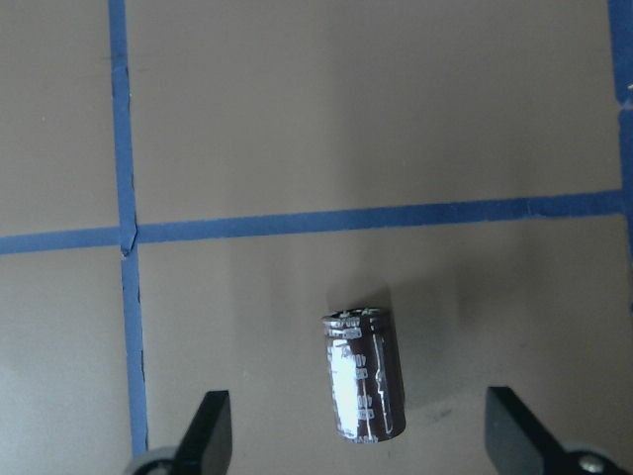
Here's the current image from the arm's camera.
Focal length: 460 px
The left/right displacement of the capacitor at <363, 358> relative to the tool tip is 5 mm right.
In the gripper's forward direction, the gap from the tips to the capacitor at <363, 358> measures 24 mm.
